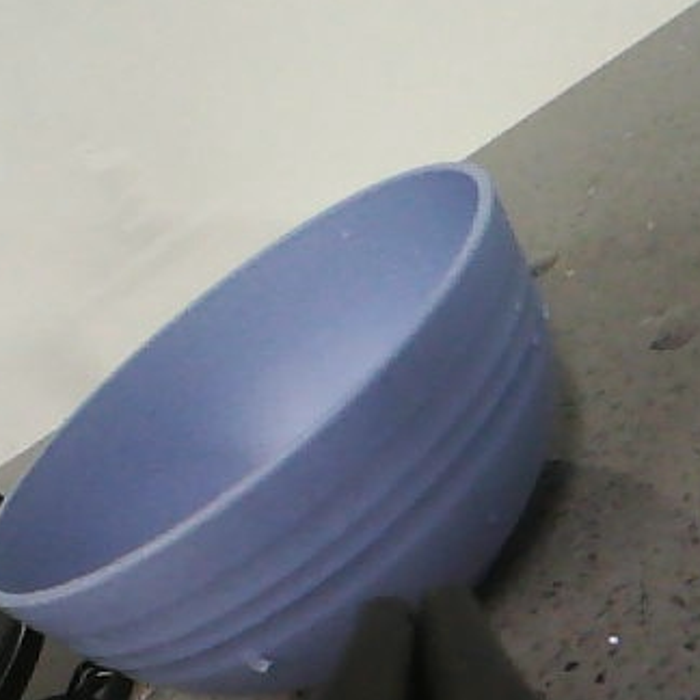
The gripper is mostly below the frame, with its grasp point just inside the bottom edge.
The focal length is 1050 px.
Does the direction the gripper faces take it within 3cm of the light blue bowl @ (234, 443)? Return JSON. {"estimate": false}
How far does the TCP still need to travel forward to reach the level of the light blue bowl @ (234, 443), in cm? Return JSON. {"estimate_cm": 19.7}
